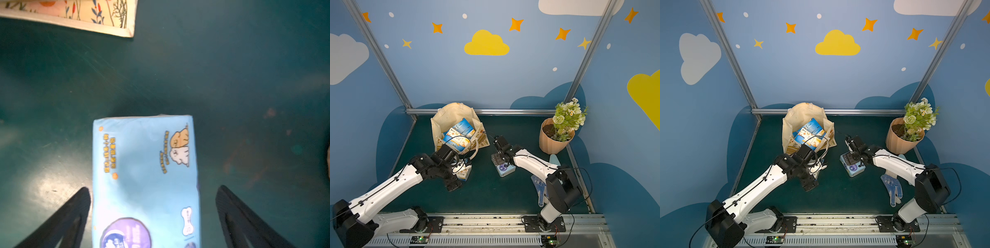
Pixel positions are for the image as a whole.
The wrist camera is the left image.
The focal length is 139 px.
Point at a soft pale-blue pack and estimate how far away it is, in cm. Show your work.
Position in the image: (144, 171)
Endpoints: (92, 181), (198, 181)
Apparent size = 198 - 92 = 106 px
Real size ≈ 9.1 cm
Distance = focal length * real size / apparent size = 139 * 9.1 / 106 = 11.9 cm
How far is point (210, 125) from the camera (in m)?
0.20
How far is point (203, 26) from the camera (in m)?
0.21
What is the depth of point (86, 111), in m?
0.18
